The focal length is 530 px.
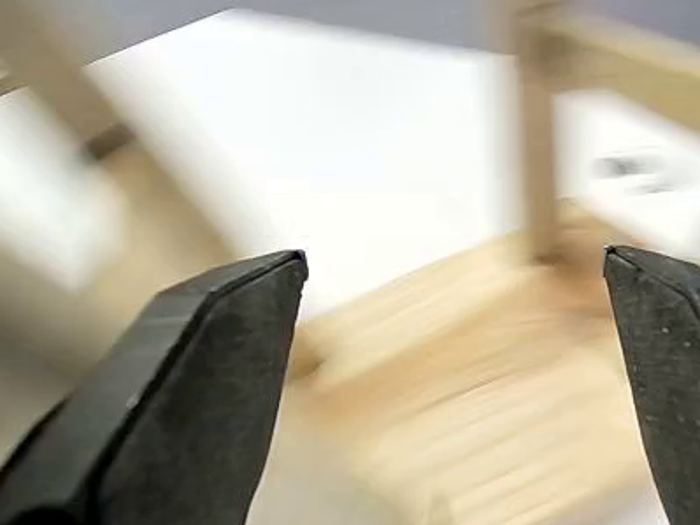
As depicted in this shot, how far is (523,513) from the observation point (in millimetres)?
199

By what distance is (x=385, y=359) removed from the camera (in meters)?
0.268

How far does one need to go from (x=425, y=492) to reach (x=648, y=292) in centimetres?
16.7

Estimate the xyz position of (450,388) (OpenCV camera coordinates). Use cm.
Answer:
(4.7, 5.9, 24.6)

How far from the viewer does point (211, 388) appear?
71mm

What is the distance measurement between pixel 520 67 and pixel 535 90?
0.012 meters

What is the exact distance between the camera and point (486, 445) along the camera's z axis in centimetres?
22.2

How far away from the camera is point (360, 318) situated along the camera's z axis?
29.2cm

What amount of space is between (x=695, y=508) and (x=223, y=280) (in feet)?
0.233

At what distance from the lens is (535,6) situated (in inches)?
7.19

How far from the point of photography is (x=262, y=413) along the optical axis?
0.290ft

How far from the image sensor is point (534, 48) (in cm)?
19.4

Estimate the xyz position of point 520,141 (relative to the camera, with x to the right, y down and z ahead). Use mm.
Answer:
(76, -55, 229)

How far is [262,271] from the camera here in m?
0.089

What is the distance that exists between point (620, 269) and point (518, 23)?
138 millimetres

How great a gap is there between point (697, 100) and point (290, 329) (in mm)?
133

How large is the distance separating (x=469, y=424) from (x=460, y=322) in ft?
0.189

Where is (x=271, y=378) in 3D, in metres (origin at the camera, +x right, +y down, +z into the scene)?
(-0.013, 0.019, 0.093)
